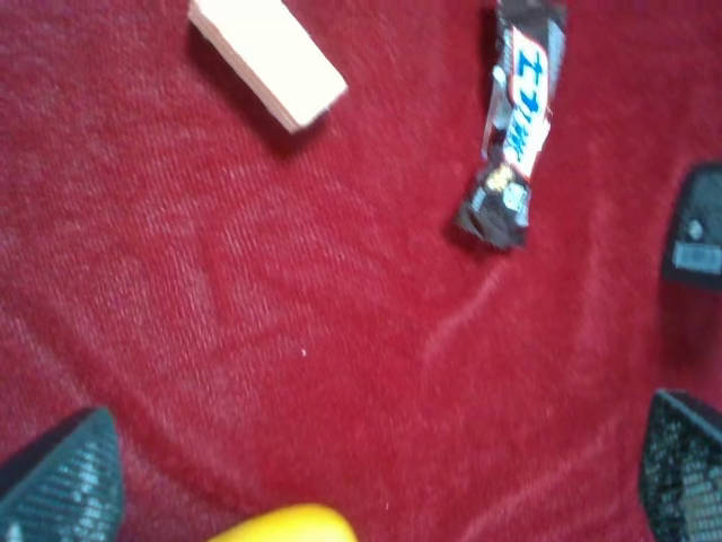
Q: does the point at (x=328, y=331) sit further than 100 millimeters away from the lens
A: Yes
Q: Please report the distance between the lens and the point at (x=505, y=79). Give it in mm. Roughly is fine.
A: 315 millimeters
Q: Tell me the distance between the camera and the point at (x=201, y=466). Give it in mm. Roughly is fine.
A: 324 millimeters
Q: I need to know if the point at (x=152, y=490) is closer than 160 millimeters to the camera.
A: No
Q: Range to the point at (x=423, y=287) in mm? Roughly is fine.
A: 339 millimeters
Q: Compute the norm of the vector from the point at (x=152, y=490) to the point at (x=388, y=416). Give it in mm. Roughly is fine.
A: 117 millimeters
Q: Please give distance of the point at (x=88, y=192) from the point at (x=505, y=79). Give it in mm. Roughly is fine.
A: 194 millimeters
